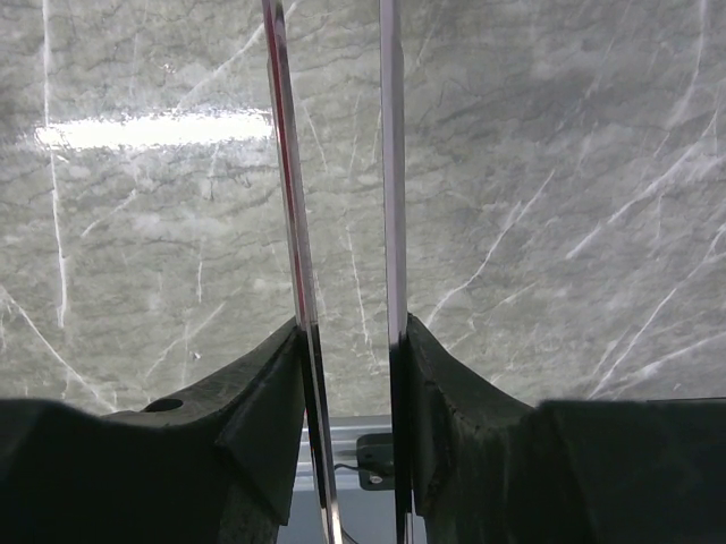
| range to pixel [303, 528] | 0.44 m |
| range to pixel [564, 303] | 0.28 m |
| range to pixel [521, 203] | 0.23 m |
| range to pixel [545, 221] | 0.24 m |
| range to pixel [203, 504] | 0.06 m |
